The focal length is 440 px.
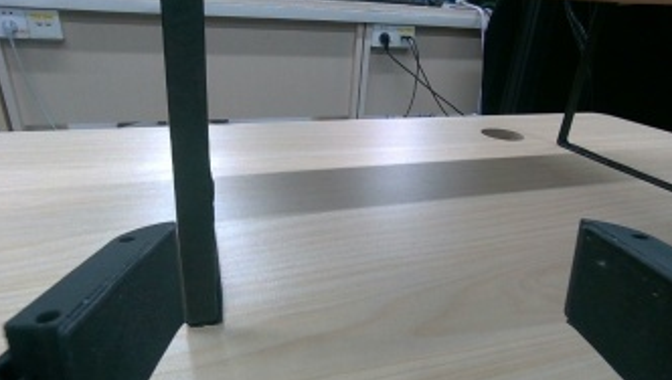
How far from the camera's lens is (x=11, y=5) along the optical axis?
1205 millimetres

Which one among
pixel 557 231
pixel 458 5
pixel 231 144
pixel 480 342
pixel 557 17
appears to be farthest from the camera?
pixel 458 5

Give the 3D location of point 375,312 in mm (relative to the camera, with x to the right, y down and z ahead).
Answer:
(15, 46, 163)

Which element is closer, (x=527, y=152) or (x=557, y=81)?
(x=527, y=152)

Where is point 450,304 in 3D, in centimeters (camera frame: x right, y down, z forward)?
(4.5, 4.5, 17.0)

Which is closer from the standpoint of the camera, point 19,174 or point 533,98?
point 19,174

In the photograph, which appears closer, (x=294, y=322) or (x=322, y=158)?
(x=294, y=322)

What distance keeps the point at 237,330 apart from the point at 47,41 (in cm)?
144.6

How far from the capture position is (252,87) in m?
1.491

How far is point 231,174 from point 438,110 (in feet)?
5.179

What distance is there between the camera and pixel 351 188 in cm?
26.8

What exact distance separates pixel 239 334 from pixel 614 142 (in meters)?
0.408

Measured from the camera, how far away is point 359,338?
0.489ft

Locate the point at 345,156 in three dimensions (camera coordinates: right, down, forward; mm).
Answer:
(7, -24, 318)

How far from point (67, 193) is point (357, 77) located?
140.7 cm

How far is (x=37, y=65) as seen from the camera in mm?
1285

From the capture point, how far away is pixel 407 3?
5.675 feet

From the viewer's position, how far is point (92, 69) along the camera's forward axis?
1327 mm

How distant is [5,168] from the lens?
273 mm

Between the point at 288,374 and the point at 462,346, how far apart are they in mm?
60

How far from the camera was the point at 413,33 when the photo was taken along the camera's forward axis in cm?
159.8

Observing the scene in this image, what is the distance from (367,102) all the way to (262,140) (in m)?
1.340

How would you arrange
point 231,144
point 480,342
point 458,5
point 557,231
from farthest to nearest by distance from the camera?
point 458,5 > point 231,144 > point 557,231 > point 480,342
